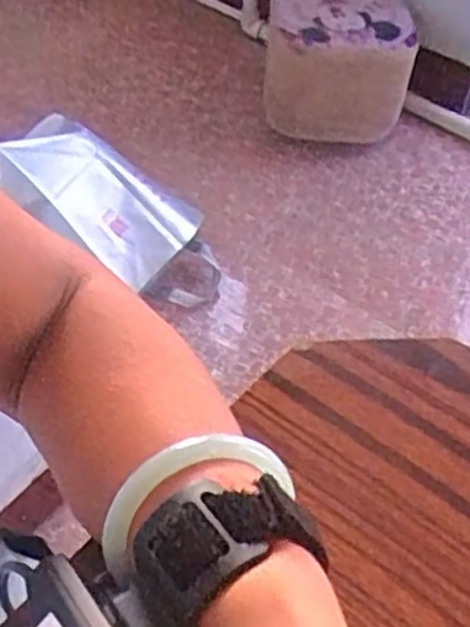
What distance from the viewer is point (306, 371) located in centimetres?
36.9

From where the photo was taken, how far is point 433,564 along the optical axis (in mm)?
308

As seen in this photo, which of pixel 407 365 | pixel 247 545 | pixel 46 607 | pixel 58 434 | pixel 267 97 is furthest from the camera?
pixel 267 97

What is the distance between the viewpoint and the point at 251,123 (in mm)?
1700

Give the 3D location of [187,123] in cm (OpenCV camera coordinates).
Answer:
(-10.1, -39.8, 174.1)

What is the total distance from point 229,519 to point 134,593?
0.044m

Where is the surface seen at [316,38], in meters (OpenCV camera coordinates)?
(0.155, -0.516, 1.576)

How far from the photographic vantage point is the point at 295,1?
5.330 feet

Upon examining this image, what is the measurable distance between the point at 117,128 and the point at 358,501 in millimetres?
1559

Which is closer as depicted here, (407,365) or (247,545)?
(247,545)

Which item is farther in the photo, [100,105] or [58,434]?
[100,105]

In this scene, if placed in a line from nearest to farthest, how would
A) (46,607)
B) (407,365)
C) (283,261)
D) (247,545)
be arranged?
(247,545)
(46,607)
(407,365)
(283,261)

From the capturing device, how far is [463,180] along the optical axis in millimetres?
1636

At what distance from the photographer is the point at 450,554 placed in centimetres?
31.1

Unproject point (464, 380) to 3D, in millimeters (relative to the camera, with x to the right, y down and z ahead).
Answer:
(107, 31, 371)

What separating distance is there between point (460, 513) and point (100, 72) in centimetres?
170.5

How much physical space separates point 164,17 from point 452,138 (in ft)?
2.473

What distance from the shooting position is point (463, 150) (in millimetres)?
1668

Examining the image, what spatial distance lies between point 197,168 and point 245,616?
59.54 inches

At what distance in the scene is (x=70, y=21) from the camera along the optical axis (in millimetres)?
1966

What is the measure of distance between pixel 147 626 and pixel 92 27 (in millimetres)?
1899

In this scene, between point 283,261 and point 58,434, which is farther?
point 283,261

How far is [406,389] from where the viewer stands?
365 mm
